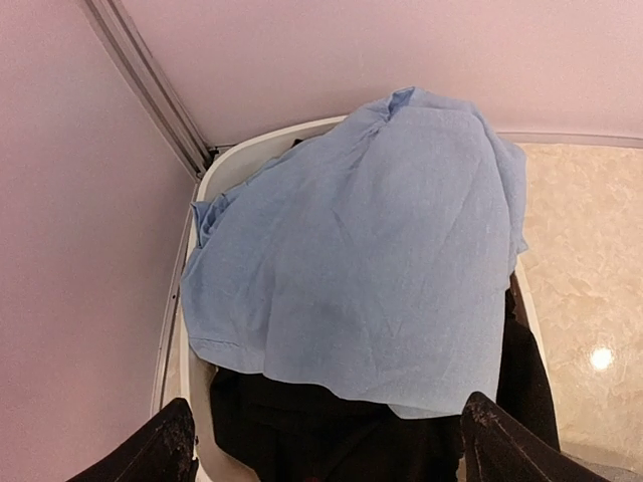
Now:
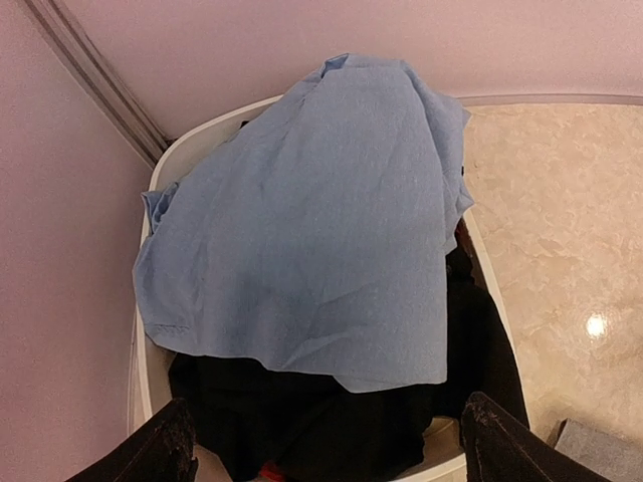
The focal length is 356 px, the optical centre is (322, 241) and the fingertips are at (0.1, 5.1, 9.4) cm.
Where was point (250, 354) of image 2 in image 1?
[319, 381]
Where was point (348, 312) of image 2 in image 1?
[421, 347]
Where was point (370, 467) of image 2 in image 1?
out of view
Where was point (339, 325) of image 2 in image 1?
[412, 359]
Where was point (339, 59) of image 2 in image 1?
[405, 92]
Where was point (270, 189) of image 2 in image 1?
[343, 219]
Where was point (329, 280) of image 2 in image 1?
[405, 315]
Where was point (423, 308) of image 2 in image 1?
[485, 346]
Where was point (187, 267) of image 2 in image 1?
[243, 285]
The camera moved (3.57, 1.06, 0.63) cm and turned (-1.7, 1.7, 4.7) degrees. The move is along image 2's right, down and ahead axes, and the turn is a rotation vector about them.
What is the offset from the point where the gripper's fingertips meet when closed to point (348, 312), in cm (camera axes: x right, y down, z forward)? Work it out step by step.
Match in image 1: (421, 347)
Lens distortion: too large to triangulate
Estimated depth ≈ 16.5 cm
Right of the camera = (x − centre x) × depth ÷ focal length = (348 − 322) × 16.5 ÷ 356 = 1.2 cm
Down from the camera = (y − centre y) × depth ÷ focal length = (312 − 241) × 16.5 ÷ 356 = 3.3 cm
From the fingertips = (right, down, depth) − fingertips = (1.2, 3.3, 16.5) − (0.1, 5.1, 9.4) = (1.1, -1.8, 7.1) cm
Would the fingertips close on that exact spot? no
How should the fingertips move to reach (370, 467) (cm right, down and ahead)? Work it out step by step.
Match in image 1: out of view, so can't triangulate
Estimated depth ≈ 18.7 cm
Right of the camera ≈ 2.9 cm
Down from the camera ≈ 13.9 cm
From the fingertips = (right, down, depth) − fingertips = (2.9, 13.9, 18.7) − (0.1, 5.1, 9.4) = (2.8, 8.8, 9.3) cm
Would the fingertips close on that exact spot? no
